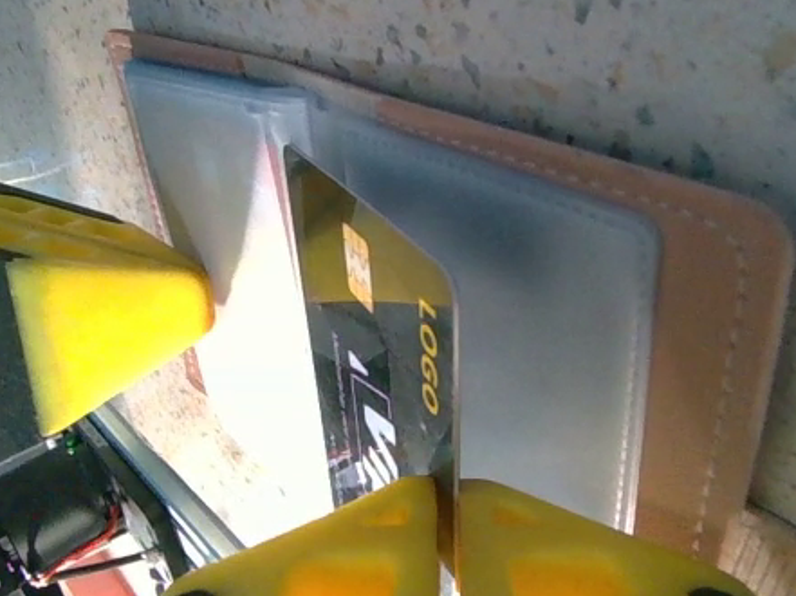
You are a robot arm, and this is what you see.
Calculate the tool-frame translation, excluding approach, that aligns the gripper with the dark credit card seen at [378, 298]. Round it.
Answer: 0.01 m left, then 0.02 m up.
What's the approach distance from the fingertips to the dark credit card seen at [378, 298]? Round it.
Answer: 0.02 m.
